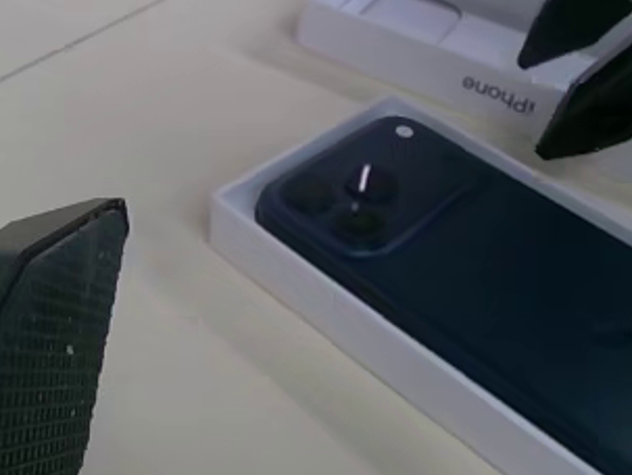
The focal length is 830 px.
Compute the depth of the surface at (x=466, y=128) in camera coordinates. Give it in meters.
0.317 meters.
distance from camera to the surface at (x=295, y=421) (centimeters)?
21.3 centimeters.
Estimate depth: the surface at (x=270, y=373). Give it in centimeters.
22.2 centimeters.
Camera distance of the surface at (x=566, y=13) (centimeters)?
30.3 centimeters.
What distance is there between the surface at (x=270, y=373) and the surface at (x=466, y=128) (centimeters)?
14.1 centimeters.
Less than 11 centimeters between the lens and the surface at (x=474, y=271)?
No.
